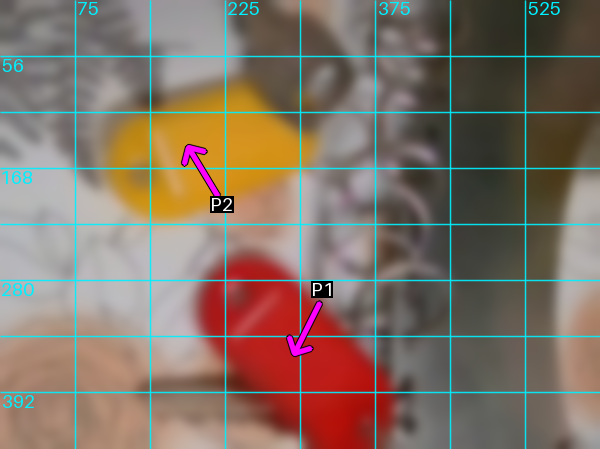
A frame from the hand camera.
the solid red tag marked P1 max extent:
5.1 centimeters
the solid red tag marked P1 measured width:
2.2 centimeters
